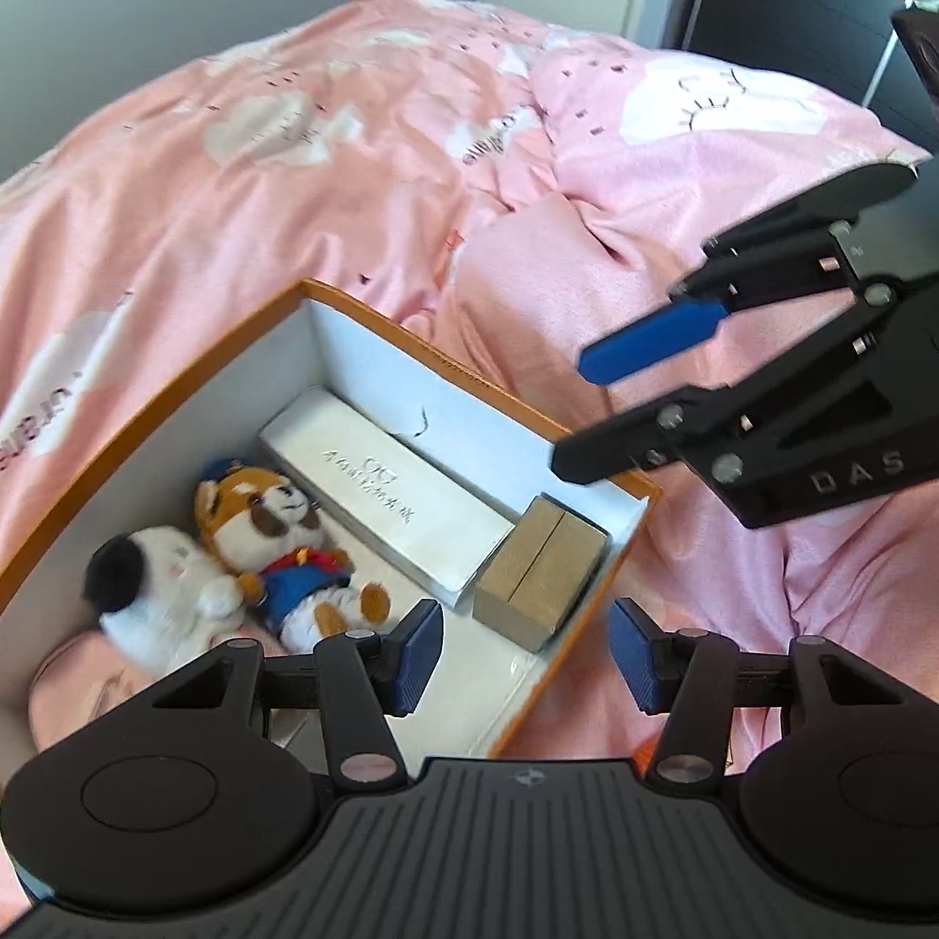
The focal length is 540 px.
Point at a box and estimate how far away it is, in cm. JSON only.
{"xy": [536, 578], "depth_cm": 24.6}
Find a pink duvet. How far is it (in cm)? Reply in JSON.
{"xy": [512, 184], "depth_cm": 48.3}
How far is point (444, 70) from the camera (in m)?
0.647
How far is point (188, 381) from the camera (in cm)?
21.8
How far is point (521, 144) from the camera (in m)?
0.511
